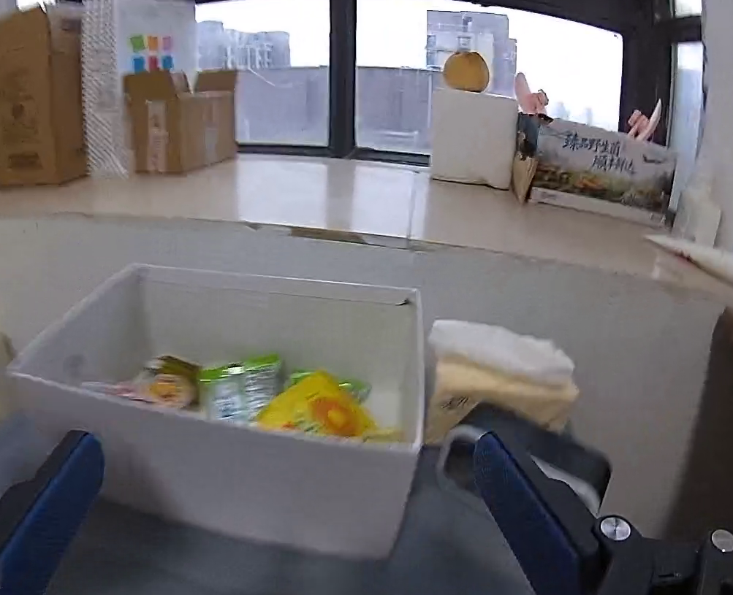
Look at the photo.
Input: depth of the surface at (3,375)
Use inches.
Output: approximately 27.1 inches
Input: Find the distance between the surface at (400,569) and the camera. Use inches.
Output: approximately 11.0 inches
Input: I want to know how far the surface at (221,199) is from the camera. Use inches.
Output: approximately 24.8 inches
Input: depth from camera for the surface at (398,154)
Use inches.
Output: approximately 40.1 inches
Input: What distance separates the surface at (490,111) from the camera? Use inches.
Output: approximately 30.3 inches
